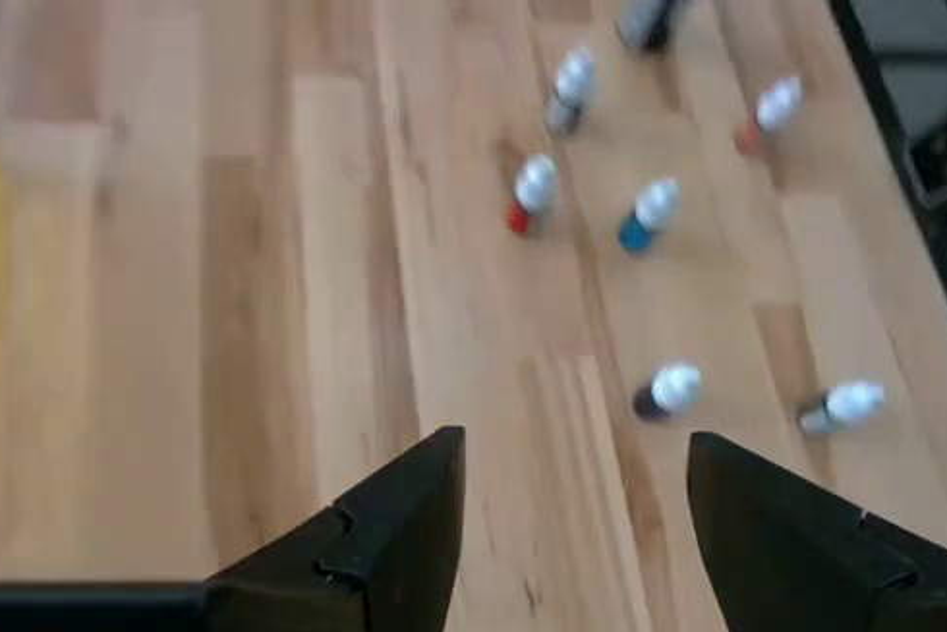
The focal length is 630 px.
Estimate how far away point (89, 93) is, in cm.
28.9
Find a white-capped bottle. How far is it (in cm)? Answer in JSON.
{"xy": [851, 402], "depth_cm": 28.4}
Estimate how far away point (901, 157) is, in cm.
39.8
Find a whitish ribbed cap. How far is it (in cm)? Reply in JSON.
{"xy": [538, 174], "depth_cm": 28.0}
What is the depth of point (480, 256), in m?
0.31
